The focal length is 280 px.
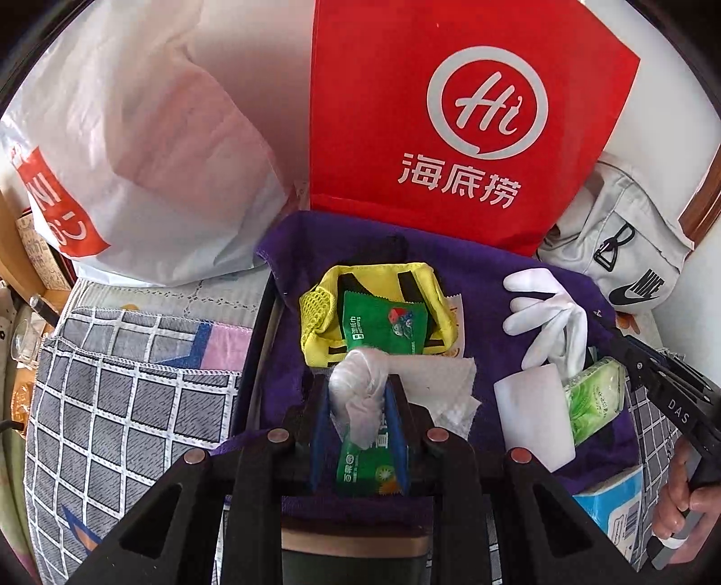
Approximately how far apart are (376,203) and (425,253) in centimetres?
5.8

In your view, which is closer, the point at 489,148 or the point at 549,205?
the point at 489,148

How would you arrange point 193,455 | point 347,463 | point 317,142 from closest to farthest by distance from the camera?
point 193,455, point 347,463, point 317,142

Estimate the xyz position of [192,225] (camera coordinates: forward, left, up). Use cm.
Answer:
(15.0, 10.6, 5.6)

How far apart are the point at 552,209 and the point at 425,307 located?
154 mm

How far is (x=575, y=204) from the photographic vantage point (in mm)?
208

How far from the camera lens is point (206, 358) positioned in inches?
7.01

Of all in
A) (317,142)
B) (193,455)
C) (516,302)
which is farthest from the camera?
(516,302)

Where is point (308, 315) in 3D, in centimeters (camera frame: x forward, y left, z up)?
(16.9, 2.9, -0.2)

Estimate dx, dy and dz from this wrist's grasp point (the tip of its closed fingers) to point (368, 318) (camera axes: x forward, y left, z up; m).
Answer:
(0.034, -0.008, 0.031)

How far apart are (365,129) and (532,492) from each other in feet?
0.66

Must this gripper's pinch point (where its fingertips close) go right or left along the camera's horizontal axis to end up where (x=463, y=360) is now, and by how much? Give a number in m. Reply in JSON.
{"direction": "right", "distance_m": 0.054}

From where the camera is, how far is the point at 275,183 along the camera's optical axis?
0.20 metres

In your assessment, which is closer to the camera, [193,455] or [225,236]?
[193,455]

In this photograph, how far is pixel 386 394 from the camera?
0.11m

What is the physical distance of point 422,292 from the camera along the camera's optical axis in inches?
7.53

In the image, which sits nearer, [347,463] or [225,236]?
[347,463]

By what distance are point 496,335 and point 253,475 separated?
21.2 centimetres

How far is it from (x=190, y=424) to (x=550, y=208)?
328 mm

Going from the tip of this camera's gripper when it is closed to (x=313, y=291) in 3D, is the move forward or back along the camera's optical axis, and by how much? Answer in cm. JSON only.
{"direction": "forward", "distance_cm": 4.7}

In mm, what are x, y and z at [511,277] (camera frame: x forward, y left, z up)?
(224, -142, 32)

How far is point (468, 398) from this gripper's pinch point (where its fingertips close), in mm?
60

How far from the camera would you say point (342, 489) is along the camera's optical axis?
0.14 m

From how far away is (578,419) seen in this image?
15.6 cm

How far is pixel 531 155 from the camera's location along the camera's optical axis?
0.15 metres

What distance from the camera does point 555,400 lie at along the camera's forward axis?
157mm

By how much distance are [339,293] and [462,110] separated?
147 mm
